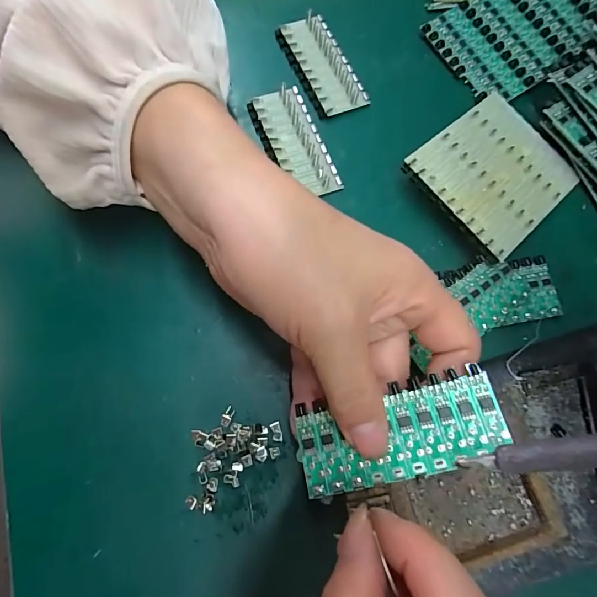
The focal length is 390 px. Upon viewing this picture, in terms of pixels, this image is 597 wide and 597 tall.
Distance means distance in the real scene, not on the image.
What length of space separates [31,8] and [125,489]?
0.218 metres

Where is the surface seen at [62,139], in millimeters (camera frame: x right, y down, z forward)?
(-109, -73, 177)

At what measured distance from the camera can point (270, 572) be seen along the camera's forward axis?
0.185m

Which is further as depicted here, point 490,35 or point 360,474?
point 490,35

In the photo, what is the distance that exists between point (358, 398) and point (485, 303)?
0.118m

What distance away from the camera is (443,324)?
6.14 inches

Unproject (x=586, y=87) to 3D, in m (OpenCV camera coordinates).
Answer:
(0.169, -0.124, 0.227)

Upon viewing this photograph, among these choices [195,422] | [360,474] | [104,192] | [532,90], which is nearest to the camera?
[360,474]

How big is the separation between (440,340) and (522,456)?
0.059 meters

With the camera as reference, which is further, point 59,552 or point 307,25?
point 307,25

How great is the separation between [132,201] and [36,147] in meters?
0.052

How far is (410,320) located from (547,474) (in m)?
0.117

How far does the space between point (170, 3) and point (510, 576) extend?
11.87 inches

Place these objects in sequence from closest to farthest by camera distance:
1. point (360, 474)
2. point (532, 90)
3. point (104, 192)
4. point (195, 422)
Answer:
1. point (360, 474)
2. point (104, 192)
3. point (195, 422)
4. point (532, 90)

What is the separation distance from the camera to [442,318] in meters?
0.155

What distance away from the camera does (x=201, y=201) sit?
144mm

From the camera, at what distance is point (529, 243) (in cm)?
22.8

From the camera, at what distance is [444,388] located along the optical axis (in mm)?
155

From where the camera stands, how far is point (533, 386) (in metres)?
0.201

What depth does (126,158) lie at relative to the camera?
0.554 ft

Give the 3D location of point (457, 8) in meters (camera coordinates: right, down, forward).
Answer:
(0.113, -0.206, 0.273)

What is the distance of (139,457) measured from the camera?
0.650 ft

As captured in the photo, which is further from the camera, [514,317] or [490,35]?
[490,35]
